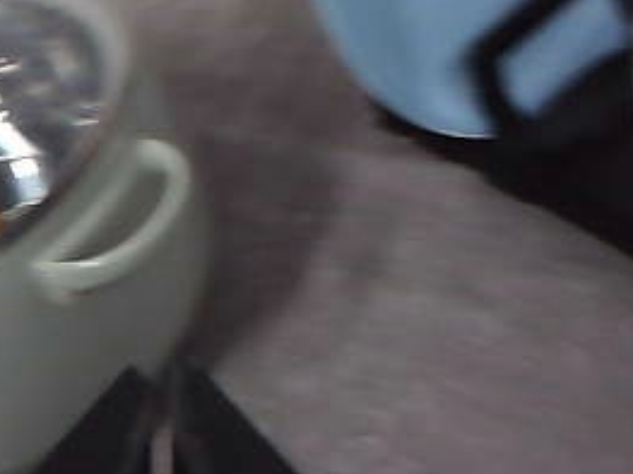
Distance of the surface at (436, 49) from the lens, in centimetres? 52.1 cm
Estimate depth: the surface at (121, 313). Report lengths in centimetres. 42.3 cm
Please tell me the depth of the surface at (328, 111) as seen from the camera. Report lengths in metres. 0.594 m
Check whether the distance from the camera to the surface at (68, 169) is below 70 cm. yep
